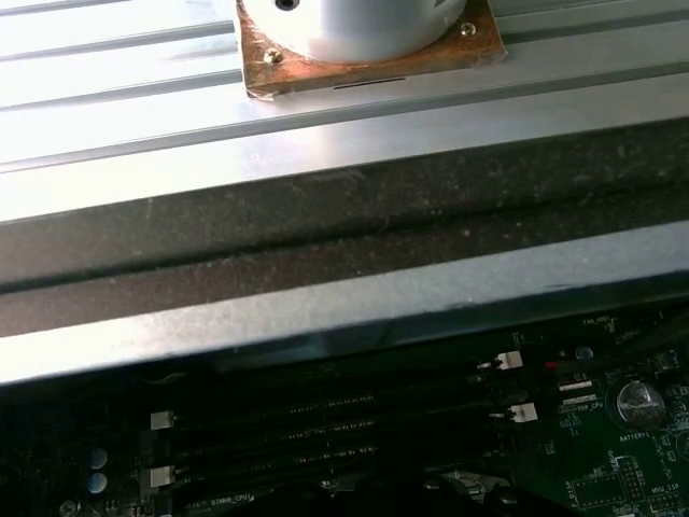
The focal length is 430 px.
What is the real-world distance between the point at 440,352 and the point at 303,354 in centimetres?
6.1

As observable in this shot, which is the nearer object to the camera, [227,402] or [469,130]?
[227,402]

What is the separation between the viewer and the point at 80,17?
0.283m

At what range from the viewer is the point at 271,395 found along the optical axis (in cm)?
18.4

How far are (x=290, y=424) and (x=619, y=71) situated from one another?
0.919 ft

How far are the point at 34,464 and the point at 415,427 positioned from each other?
160 millimetres

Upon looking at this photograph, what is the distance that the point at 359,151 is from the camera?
248mm

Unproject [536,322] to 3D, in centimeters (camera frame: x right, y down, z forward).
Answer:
(8.6, 2.7, 19.2)

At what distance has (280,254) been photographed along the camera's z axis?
1.91 inches

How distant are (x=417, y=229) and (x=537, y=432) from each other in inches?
6.64

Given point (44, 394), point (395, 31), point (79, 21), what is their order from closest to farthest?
point (44, 394) → point (395, 31) → point (79, 21)

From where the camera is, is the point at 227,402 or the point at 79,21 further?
the point at 79,21

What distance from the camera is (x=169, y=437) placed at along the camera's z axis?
0.168 metres

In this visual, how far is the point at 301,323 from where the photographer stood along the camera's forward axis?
4.7cm

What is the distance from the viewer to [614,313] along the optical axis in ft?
0.642

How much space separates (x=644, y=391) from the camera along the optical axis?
18.0 centimetres

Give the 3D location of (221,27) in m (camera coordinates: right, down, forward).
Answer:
(-0.081, -0.153, 0.277)

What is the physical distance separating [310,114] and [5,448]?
0.221 m

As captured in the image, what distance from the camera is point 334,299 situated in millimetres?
47

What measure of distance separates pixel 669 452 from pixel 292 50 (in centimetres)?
27.8

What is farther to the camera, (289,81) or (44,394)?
(289,81)

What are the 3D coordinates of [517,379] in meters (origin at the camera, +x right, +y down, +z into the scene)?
(0.072, 0.049, 0.178)

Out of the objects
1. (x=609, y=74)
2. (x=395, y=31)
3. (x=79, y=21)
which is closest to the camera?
(x=395, y=31)
